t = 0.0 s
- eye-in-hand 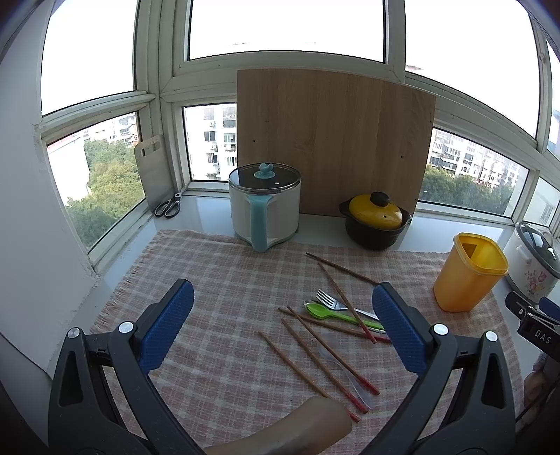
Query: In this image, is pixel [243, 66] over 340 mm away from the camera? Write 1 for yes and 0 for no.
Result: 1
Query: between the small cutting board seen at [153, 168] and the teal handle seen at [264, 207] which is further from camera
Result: The farther one is the small cutting board.
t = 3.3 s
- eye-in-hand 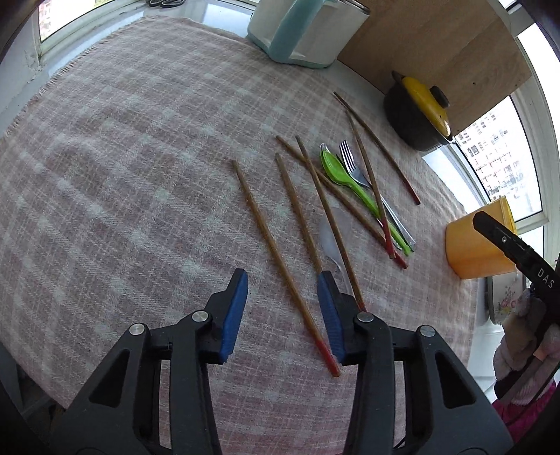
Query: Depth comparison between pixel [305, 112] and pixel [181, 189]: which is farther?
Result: It would be pixel [305, 112].
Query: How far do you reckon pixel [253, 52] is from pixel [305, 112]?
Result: About 140 mm apart.
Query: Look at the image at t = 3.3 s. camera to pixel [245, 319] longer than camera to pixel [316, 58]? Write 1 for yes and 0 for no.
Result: 0
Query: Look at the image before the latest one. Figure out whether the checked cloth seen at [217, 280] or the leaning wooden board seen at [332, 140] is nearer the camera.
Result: The checked cloth is the nearer one.
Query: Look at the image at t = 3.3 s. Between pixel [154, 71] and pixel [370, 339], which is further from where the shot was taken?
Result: pixel [154, 71]
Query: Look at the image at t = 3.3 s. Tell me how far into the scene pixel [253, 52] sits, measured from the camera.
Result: Its depth is about 256 mm.
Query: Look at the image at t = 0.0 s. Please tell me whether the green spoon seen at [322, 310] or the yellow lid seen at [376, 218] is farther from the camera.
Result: The farther one is the yellow lid.
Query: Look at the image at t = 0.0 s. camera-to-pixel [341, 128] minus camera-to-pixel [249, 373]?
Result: About 244 mm further away.
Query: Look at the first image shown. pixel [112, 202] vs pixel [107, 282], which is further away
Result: I think pixel [112, 202].
